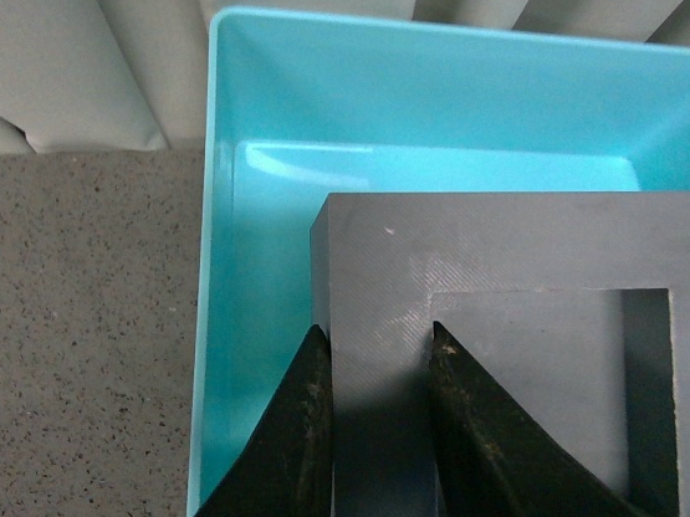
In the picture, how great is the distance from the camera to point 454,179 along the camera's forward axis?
1.138 feet

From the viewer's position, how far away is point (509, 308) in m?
0.108

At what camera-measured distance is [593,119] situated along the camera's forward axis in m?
0.340

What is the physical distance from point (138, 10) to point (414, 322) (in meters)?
0.223

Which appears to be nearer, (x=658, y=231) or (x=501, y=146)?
(x=658, y=231)

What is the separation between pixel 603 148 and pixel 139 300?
341mm

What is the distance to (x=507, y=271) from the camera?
9.8cm

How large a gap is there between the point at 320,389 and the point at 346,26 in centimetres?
21.7

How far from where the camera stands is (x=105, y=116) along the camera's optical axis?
268 mm

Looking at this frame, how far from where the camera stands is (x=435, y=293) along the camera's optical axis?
9.7cm

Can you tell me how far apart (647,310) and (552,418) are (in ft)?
0.100

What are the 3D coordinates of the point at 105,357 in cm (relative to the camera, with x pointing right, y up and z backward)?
(-13.0, -5.3, -26.3)

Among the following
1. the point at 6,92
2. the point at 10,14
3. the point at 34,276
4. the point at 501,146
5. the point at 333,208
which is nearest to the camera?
the point at 333,208

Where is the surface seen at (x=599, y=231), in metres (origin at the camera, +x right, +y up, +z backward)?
(0.051, 0.005, -0.101)

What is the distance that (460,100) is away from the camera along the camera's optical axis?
0.308 m

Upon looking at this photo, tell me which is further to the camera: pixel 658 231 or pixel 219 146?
pixel 219 146

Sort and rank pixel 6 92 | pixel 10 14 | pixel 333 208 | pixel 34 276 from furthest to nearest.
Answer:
pixel 34 276
pixel 6 92
pixel 10 14
pixel 333 208

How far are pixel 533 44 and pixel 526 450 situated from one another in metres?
0.262

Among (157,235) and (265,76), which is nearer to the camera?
(265,76)

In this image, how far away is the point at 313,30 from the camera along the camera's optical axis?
24.7 centimetres

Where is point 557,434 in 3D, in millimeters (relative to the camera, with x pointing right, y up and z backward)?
(46, -38, -109)

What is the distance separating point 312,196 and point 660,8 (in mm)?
239

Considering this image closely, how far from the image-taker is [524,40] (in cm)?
27.0
